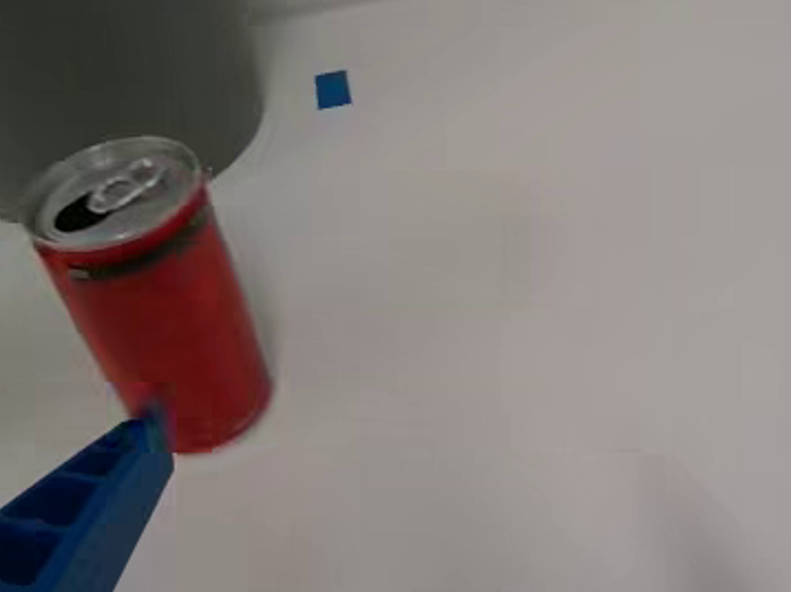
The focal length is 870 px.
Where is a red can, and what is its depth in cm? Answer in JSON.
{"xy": [151, 303], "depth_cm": 26.1}
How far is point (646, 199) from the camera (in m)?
0.40
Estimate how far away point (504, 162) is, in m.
0.43
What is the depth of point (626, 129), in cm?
44.6
